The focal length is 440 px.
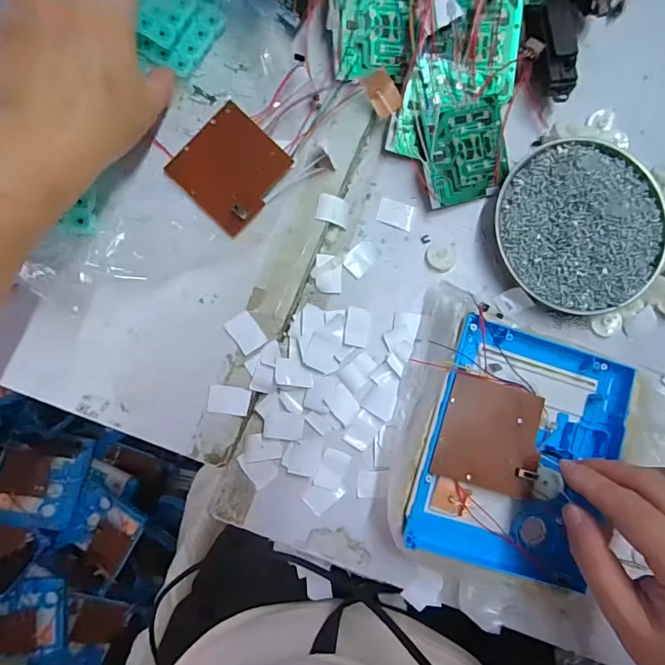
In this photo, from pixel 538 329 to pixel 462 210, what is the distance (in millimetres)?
115

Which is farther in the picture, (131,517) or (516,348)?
(131,517)

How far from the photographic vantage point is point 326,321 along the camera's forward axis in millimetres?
340

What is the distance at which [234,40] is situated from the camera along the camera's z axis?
363mm

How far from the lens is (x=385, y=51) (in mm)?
348

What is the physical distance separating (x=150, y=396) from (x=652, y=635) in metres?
0.334

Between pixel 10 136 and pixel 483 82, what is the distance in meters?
0.311

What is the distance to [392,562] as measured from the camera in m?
0.321

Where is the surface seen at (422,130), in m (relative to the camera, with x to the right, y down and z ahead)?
(0.069, -0.152, 0.334)

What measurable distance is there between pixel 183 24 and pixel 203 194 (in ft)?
0.414

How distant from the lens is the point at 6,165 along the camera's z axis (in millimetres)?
254

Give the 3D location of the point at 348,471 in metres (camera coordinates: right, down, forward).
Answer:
(0.013, 0.107, 0.331)

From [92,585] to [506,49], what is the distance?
3.286ft

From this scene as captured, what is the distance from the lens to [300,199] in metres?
0.344

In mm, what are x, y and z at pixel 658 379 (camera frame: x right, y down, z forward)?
(270, 39, 334)

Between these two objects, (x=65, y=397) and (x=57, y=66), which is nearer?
(x=57, y=66)

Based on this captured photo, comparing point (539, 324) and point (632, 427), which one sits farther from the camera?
point (539, 324)

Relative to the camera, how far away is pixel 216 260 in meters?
0.342

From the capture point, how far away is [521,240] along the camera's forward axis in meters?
0.331

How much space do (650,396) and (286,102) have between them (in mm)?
359

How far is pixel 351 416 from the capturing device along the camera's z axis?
13.12 inches

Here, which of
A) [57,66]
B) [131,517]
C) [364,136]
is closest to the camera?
[57,66]

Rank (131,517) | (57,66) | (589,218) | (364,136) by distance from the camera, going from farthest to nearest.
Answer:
(131,517) → (364,136) → (589,218) → (57,66)
